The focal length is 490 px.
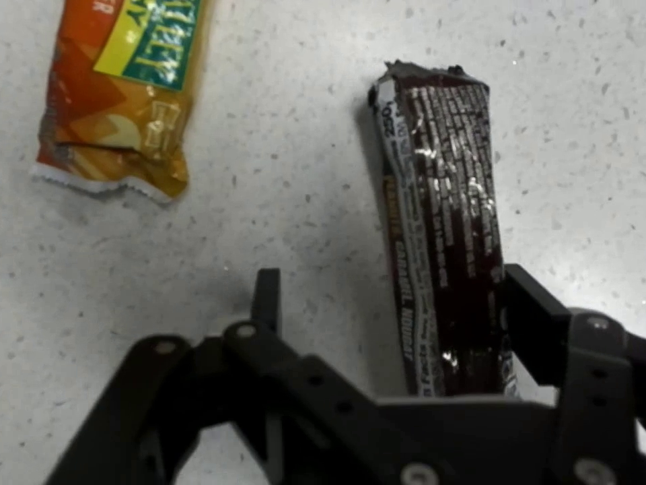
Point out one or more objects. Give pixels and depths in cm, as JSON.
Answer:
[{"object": "yellow snack bar", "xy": [124, 100], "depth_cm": 13.8}, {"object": "dark-wrapped bar", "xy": [453, 222], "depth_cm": 14.1}]

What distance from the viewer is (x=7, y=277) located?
0.553 feet

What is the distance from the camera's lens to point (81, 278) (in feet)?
0.555

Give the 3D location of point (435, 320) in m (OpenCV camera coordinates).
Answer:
(0.034, 0.023, 0.149)

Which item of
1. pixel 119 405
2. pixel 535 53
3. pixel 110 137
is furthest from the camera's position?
pixel 535 53

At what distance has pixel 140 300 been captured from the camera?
0.171 meters

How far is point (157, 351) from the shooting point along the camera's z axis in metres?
0.110

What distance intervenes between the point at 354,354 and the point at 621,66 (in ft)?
0.428

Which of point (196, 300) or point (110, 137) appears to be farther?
point (196, 300)

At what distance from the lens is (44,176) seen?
0.512ft

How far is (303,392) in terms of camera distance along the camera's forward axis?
0.089 meters

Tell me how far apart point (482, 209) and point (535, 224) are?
40mm

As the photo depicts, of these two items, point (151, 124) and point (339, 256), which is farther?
point (339, 256)

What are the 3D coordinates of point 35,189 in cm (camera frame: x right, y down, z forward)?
(-10.0, -1.8, 16.5)

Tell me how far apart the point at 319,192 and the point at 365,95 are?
35 mm

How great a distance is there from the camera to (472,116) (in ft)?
0.475

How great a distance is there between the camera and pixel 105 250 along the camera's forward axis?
0.552ft
